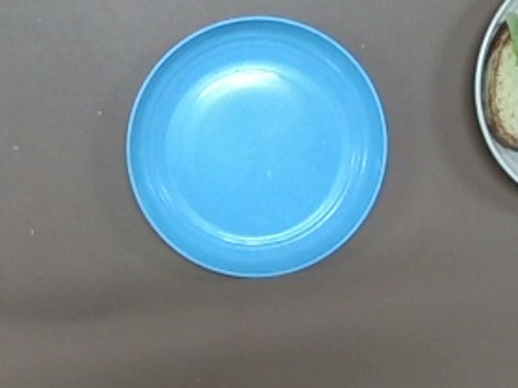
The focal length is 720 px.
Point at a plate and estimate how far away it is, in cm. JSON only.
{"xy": [257, 130], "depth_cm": 56.4}
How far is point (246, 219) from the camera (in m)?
0.573
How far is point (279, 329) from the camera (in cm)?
59.3
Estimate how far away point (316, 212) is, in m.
0.571
